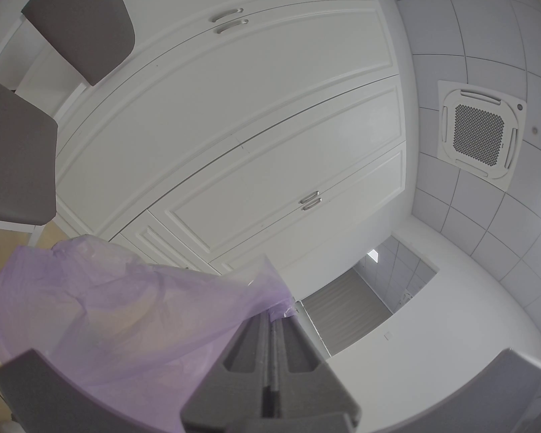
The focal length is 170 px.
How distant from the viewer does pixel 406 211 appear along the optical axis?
2.313 m

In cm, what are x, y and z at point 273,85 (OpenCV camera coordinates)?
(0.9, -45.5, 51.3)

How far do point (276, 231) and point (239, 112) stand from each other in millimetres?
567

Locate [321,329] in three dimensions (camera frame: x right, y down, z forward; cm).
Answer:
(208.7, 459.0, 611.2)

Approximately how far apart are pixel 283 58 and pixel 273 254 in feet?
2.937

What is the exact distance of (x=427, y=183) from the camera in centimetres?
185.7

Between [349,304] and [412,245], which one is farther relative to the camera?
[349,304]

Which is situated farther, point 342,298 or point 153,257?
point 342,298

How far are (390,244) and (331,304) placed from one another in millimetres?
4280

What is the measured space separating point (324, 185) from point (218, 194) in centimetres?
49.3

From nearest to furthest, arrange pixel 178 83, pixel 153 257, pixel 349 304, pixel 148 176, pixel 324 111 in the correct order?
1. pixel 178 83
2. pixel 148 176
3. pixel 324 111
4. pixel 153 257
5. pixel 349 304

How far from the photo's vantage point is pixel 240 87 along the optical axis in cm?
48.9

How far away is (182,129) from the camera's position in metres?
0.499

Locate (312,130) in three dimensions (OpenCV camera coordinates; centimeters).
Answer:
(17.0, -35.0, 64.9)

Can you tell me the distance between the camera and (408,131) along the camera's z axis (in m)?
1.437

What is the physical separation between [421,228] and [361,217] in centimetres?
214.7

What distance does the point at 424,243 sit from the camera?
6.642 feet

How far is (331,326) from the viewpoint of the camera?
6.041 metres

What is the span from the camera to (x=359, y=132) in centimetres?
71.8

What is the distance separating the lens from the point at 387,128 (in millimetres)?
753

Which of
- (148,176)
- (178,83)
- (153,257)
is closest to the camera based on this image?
(178,83)

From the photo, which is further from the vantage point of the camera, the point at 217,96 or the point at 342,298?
the point at 342,298

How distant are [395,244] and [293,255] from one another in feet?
11.901
